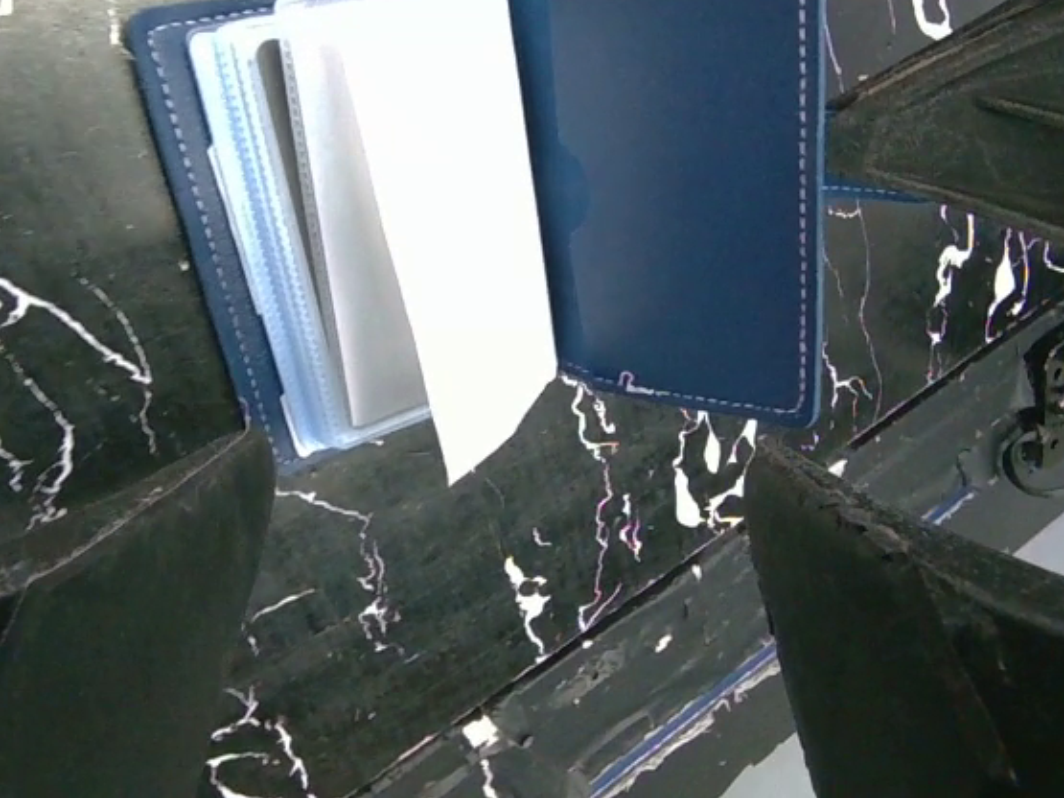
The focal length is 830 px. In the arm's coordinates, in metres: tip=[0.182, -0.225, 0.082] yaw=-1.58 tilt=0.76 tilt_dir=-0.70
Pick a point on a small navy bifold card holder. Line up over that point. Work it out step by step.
Small navy bifold card holder: at (491, 146)
Spot straight below the gripper: (379, 360)
Error right in the image ≈ 0.026 m
Error up in the image ≈ 0.048 m
Image right, in the arm's axes = (cos(yaw), sin(yaw)) = (cos(-1.58), sin(-1.58)) = (-0.009, -1.000)
Image up, in the arm's axes = (-sin(yaw), cos(yaw)) = (1.000, -0.009)
Move = error right × image right + error up × image up = 0.026 × (-0.009, -1.000) + 0.048 × (1.000, -0.009) = (0.048, -0.026) m
Target = tip + move = (0.182, -0.225) + (0.048, -0.026) = (0.230, -0.251) m
Distance to move = √(0.048² + (-0.026)²) = 0.055 m
Lined up already (within 0.02 m)? 0.055 ≥ 0.02, so no
